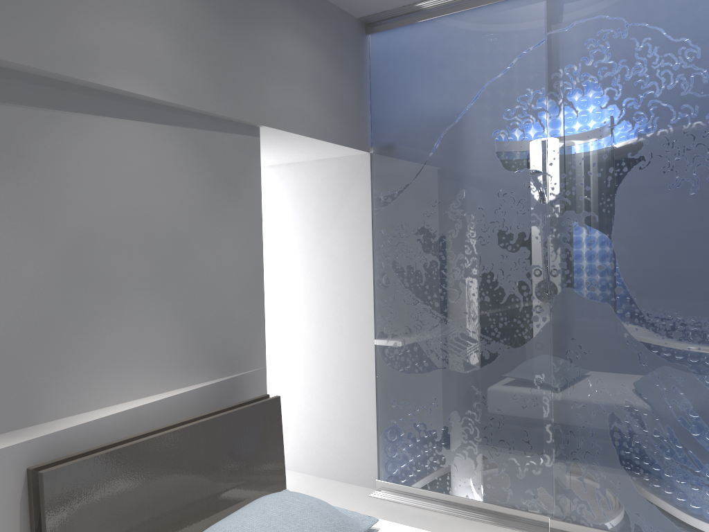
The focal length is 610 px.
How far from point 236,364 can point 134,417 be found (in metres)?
0.61

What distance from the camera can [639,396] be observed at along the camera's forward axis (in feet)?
9.22

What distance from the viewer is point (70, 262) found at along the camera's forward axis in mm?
2026

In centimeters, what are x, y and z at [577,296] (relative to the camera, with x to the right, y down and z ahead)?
(107, 14, 294)

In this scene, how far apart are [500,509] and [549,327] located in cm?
100

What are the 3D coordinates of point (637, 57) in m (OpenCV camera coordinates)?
(1.28, -0.94, 2.77)

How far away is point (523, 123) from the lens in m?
3.09

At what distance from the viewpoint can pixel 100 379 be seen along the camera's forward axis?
2115 millimetres

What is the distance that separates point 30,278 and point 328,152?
1.99 m

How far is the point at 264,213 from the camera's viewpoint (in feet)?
13.4

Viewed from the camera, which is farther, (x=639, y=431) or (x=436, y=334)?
(x=436, y=334)

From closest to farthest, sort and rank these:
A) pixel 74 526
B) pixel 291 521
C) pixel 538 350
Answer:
pixel 74 526
pixel 291 521
pixel 538 350

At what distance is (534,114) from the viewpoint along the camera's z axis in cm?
306

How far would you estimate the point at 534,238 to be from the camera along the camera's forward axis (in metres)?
3.08

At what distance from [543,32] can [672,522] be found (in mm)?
2365

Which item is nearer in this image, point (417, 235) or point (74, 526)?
point (74, 526)

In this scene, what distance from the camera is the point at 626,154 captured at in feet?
9.21

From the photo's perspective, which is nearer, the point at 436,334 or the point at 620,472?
the point at 620,472

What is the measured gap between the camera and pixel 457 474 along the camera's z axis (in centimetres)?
335

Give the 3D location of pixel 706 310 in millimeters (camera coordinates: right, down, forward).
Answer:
(1521, 193, 2653)

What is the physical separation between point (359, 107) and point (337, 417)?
6.13 feet

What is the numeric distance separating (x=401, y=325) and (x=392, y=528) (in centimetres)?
145

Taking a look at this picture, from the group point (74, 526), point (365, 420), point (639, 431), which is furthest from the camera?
point (365, 420)
